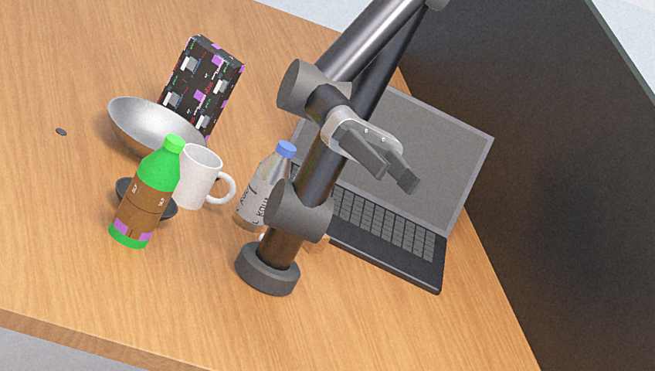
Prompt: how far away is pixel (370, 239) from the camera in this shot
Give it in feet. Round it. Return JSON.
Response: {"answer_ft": 11}

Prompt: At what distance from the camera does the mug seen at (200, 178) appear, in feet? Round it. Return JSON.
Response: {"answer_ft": 11}

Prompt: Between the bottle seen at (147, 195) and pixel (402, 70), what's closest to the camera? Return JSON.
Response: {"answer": "bottle seen at (147, 195)"}

